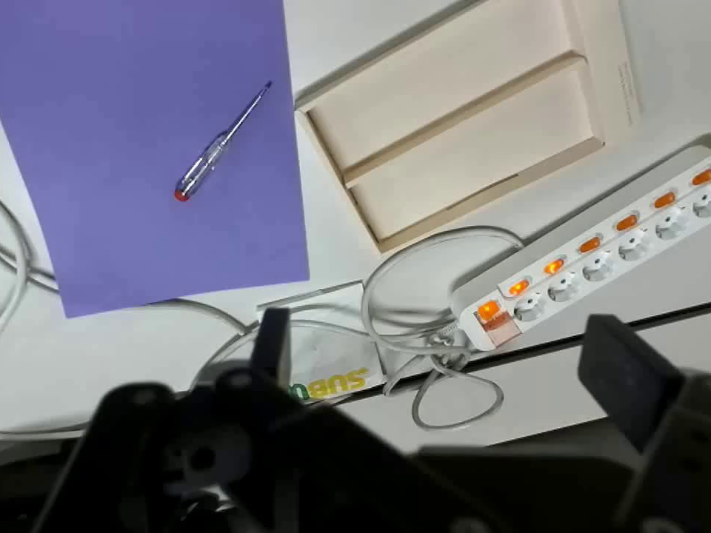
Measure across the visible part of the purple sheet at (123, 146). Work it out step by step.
Real span ≈ 25.7 cm
Opposite edges: (16, 158), (293, 128)
Span in pixels = √((293 - 16)² + (158 - 128)²) = 279 px
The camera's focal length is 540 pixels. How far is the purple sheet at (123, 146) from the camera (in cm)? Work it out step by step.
Distance from the camera = focal length × real span / span in pixels = 540 × 25.7 / 279 = 49.7 cm
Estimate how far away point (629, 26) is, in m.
0.502
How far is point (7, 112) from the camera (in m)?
0.479
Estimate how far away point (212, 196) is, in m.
0.542
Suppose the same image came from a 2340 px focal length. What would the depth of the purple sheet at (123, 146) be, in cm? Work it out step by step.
Distance from the camera = focal length × real span / span in pixels = 2340 × 25.7 / 279 = 215.5 cm
